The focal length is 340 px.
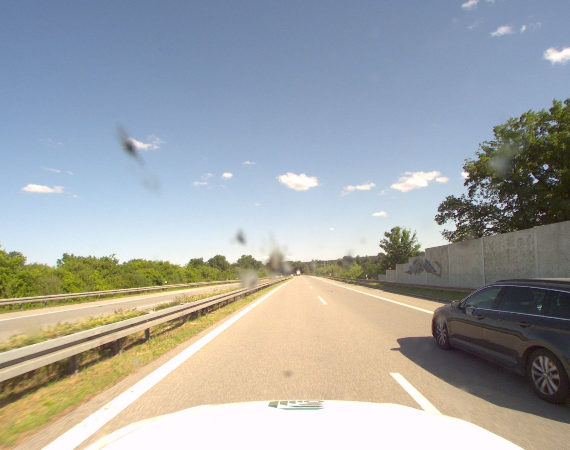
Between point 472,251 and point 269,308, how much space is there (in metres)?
12.2

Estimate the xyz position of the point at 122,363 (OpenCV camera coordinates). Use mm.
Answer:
(-2780, 2355, 5601)

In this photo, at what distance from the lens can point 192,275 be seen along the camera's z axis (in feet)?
199

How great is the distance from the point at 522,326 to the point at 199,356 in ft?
17.0

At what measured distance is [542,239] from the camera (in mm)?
13706

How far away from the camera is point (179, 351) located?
663 centimetres

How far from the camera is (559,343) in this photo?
353 centimetres

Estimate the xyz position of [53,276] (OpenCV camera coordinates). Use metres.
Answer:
(-21.34, 4.79, 31.34)

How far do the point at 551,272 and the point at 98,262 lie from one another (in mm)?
44593

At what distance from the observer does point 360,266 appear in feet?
214

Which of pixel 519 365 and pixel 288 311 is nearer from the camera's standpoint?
pixel 519 365

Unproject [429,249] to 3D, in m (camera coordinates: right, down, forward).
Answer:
(10.86, 1.86, 25.31)

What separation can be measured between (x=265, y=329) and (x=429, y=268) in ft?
64.7

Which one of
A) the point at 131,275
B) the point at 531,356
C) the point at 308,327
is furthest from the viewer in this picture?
the point at 131,275

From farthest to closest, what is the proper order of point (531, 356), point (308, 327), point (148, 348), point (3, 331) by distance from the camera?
point (3, 331), point (308, 327), point (148, 348), point (531, 356)

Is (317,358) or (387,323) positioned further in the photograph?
(387,323)

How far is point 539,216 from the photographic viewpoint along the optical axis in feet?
139

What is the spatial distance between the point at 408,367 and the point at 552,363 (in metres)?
2.00

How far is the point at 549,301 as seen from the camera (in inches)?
158

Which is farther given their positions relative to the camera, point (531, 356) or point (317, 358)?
point (317, 358)

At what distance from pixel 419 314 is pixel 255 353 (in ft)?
25.5

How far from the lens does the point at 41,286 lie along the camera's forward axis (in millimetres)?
28471

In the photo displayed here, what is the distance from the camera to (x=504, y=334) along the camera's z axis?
14.7 feet
